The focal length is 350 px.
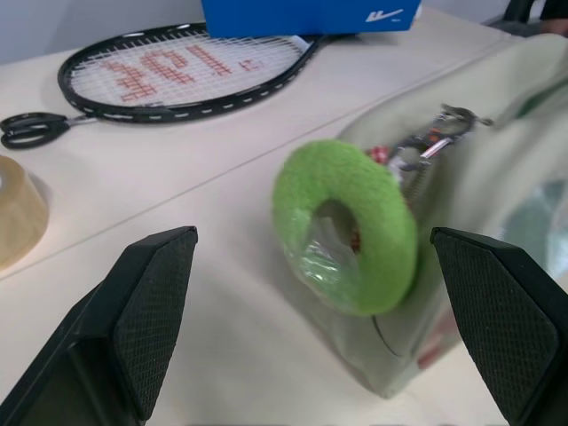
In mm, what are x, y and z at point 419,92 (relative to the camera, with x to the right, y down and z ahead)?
(62, -56, 161)

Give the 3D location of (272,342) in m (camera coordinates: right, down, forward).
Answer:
(-0.007, 0.083, 0.228)

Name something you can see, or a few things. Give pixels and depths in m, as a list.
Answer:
- keychain (346, 226): 0.140 m

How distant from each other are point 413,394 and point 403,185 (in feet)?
0.475

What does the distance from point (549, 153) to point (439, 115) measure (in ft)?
0.150

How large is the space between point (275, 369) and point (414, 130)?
0.524 ft

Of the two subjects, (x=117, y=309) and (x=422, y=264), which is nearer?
(x=117, y=309)

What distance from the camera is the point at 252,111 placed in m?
0.416

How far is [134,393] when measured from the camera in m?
0.064

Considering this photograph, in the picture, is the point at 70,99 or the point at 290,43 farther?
the point at 290,43

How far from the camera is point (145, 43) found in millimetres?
497

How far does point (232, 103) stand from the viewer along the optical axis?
0.402 meters

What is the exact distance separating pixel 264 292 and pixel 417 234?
143 millimetres

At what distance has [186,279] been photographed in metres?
0.094

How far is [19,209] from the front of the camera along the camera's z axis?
0.267 m

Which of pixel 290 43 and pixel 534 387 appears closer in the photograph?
pixel 534 387

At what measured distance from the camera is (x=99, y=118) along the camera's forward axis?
387 mm

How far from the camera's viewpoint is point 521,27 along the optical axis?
2.621ft
